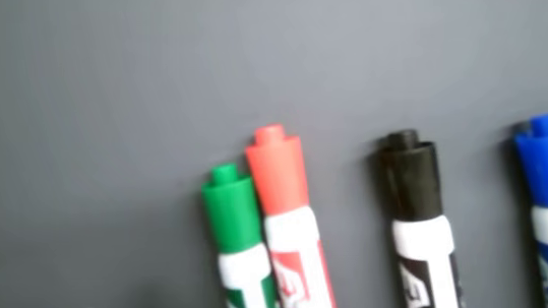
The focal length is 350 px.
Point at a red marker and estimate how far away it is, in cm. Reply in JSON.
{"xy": [277, 162], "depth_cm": 12.0}
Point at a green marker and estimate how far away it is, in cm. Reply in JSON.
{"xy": [231, 204], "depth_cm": 12.1}
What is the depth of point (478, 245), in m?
0.137
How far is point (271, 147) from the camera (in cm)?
11.9
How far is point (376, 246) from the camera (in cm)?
14.0
